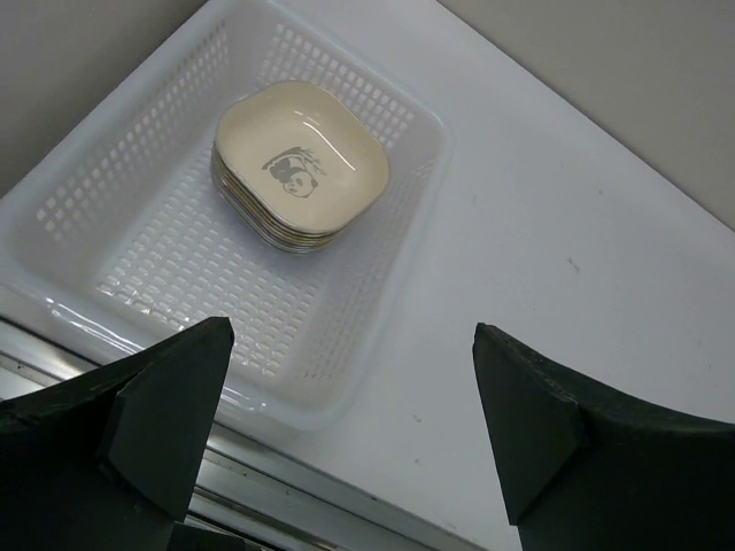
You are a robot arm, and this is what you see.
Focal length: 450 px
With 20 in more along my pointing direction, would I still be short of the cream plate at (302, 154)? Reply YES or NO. NO
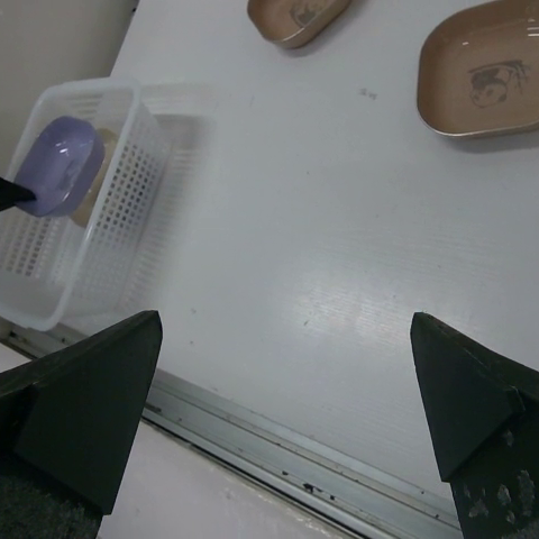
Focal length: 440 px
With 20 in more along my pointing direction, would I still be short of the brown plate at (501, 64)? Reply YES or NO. NO
